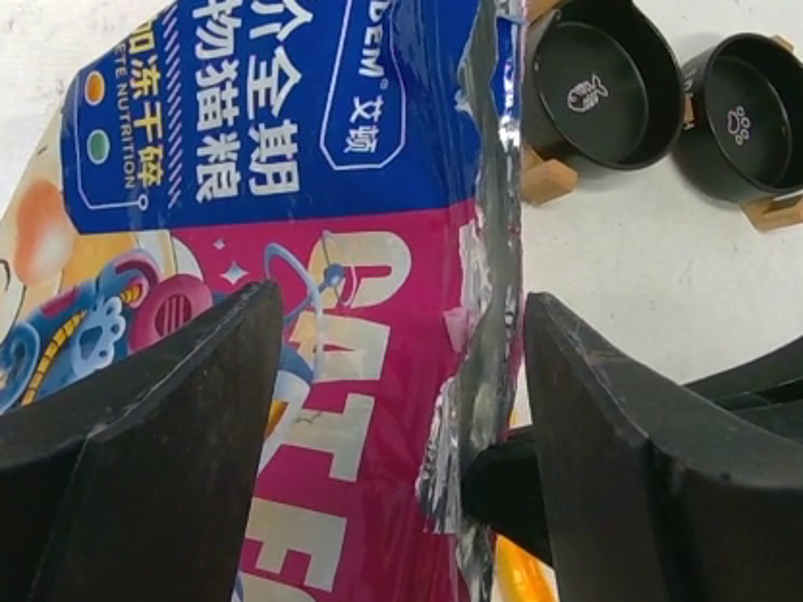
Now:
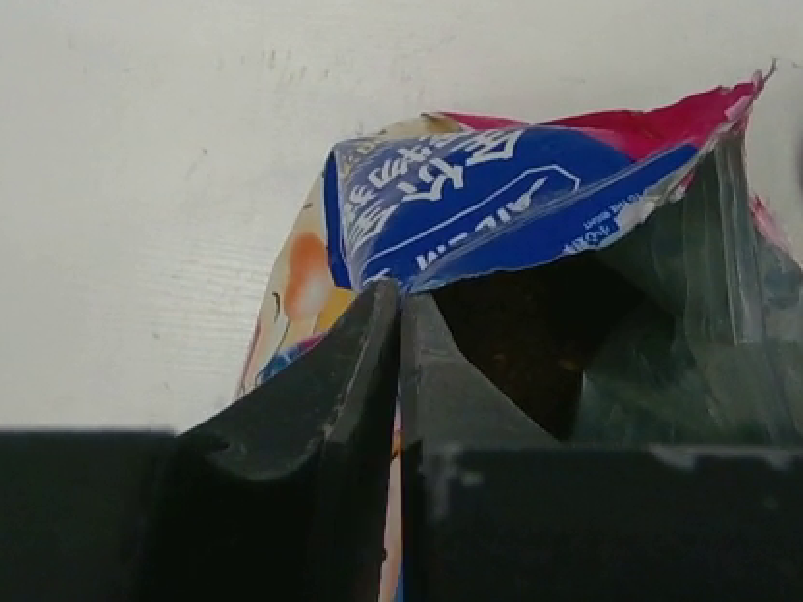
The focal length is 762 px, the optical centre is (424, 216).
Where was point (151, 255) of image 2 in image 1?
out of view
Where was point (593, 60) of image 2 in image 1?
hidden
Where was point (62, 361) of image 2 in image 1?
out of view
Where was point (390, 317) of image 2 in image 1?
on the gripper
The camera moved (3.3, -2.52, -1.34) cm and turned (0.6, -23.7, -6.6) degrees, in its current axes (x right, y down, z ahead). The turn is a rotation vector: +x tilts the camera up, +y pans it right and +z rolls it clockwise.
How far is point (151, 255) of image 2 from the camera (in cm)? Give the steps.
Match in image 1: out of view, so can't triangulate
Estimated depth ≈ 45.7 cm
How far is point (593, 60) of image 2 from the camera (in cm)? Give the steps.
Match in image 1: hidden, so can't triangulate
Estimated depth ≈ 49.0 cm
